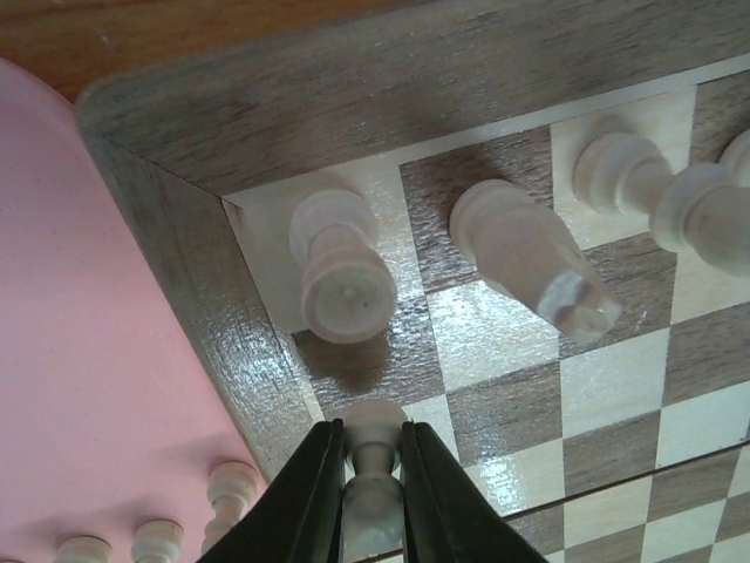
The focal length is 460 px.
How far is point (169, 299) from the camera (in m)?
0.093
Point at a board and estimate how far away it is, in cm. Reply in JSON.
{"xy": [176, 141], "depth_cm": 7.8}
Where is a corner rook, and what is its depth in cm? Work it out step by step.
Location: (340, 276)
Edges: (301, 277), (377, 253)
Size in the image = sqrt((377 - 301)^2 + (277 - 253)^2) = 80 px
Real size ≈ 1.1 cm
Distance = focal length * real size / size in the image = 460 * 1.1 / 80 = 6.3 cm
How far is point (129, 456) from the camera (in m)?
0.136
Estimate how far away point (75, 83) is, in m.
0.093
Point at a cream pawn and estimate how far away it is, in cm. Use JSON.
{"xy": [375, 463], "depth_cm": 8.5}
